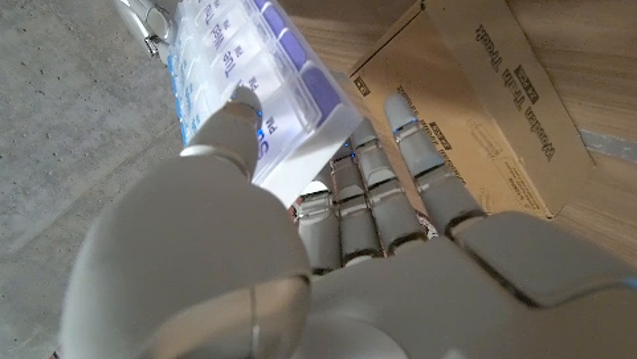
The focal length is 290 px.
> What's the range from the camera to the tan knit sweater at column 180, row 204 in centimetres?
I don't see any tan knit sweater in this image.
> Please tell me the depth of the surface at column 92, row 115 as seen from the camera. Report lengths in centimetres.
73.3 cm
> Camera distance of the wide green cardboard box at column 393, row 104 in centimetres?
I can't spot any wide green cardboard box.
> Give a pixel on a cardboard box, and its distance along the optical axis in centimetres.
column 485, row 77, 23.1 cm
